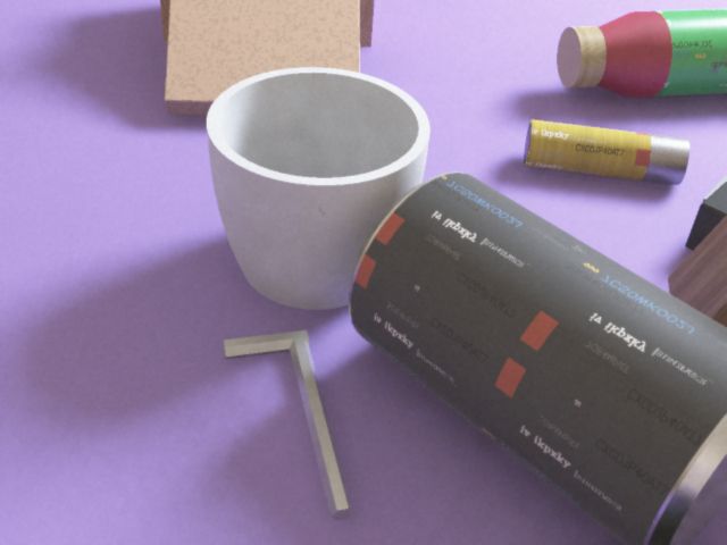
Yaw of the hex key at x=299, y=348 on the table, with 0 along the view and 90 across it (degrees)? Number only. 16
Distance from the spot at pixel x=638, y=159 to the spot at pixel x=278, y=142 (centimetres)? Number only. 16.1
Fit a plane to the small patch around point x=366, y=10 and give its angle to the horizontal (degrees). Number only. 90
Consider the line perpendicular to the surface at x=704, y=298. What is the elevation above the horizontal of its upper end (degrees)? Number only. 20
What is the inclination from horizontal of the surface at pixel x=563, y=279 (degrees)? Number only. 11
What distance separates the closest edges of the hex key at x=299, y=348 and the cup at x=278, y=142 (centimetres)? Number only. 1.3
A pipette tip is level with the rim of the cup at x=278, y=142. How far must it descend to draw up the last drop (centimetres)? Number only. 6.1
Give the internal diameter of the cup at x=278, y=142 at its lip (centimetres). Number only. 7.0
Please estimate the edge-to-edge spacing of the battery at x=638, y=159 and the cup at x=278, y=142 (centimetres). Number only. 8.0
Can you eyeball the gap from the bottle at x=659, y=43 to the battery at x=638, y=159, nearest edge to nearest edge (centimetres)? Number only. 4.4
